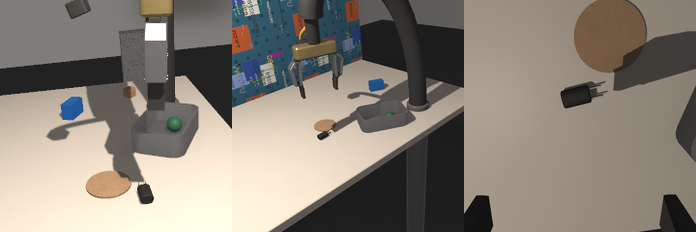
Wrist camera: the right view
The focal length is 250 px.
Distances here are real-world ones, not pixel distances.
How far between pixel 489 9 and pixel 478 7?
0.042 ft

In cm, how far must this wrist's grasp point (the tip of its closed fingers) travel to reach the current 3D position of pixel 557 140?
19.5

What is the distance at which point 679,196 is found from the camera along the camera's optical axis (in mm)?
371

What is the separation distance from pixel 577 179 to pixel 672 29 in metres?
0.238

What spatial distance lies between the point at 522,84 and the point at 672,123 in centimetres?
20.7

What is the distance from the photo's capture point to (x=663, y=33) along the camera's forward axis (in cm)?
29.9

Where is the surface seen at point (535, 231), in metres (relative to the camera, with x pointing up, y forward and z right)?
(-0.185, 0.396, -0.071)

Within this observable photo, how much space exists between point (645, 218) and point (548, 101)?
9.37 inches

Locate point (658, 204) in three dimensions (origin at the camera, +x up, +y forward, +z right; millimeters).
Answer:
(-134, 376, 120)

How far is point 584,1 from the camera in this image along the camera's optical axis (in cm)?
28.9

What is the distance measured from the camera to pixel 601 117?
13.13 inches

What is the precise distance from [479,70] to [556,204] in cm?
22.5

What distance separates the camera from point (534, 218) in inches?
15.28

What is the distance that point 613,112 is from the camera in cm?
33.1

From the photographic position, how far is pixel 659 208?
0.378m

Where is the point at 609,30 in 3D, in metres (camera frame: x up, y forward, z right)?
(0.102, 0.295, 0.036)

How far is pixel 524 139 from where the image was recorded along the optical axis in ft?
1.133

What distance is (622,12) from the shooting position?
0.289 m

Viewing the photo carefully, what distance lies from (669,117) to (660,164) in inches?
2.83
